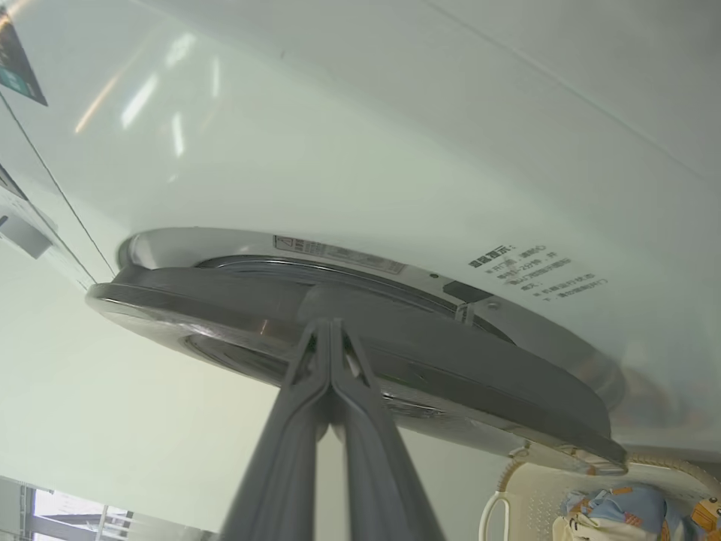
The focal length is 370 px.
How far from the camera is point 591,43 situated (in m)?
0.09

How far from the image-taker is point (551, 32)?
86 millimetres

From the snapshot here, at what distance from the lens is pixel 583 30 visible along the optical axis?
0.278 feet

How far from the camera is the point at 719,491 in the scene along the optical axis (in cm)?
38.2

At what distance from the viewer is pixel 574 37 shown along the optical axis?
8.6 cm

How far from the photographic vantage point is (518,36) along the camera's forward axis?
0.09 meters

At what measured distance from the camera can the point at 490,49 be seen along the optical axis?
0.09 metres

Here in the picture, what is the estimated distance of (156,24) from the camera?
0.10m
